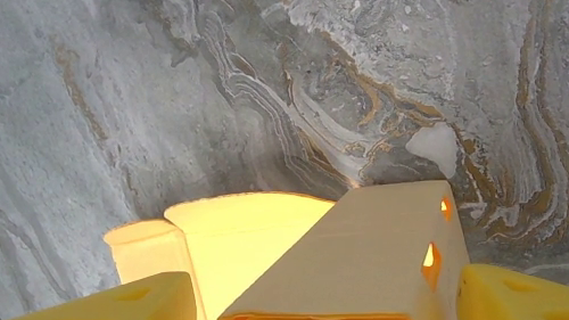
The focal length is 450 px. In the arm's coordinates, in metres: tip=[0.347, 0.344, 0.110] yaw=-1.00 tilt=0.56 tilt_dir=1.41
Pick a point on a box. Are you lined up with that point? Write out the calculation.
Box: at (347, 263)
Going straight down, the gripper lands at: (327, 286)
Error right in the image ≈ -0.002 m
Error up in the image ≈ -0.001 m
Image right, in the arm's axes = (cos(yaw), sin(yaw)) = (cos(-1.00), sin(-1.00)) = (0.540, -0.841)
Image up, in the arm's axes = (-sin(yaw), cos(yaw)) = (0.841, 0.540)
Move = error right · image right + error up · image up = -0.002 · (0.540, -0.841) + (-0.001) · (0.841, 0.540) = (-0.002, 0.001) m
New position = tip + move = (0.347, 0.344) + (-0.002, 0.001) = (0.345, 0.345) m
Length of the move = √((-0.002)² + 0.001²) = 0.002 m
Lined up (within 0.02 m)? 0.002 < 0.02, so yes
